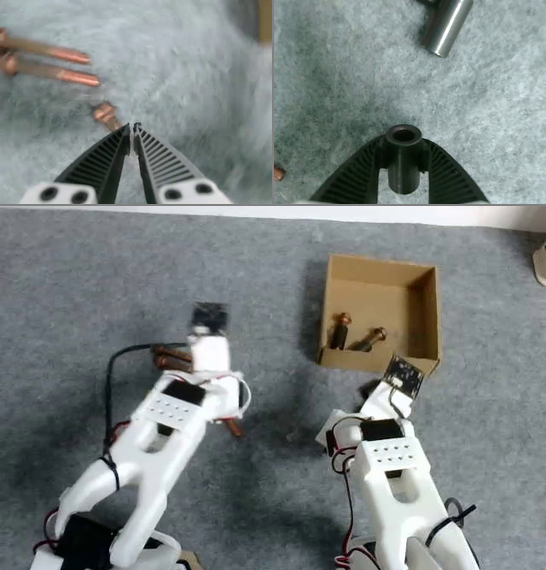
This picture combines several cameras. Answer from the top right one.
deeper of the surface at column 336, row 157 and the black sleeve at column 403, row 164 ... surface at column 336, row 157
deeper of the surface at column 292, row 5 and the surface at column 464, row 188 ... surface at column 292, row 5
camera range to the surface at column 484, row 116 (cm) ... 13.2
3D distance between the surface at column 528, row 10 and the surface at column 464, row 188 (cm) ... 10.3
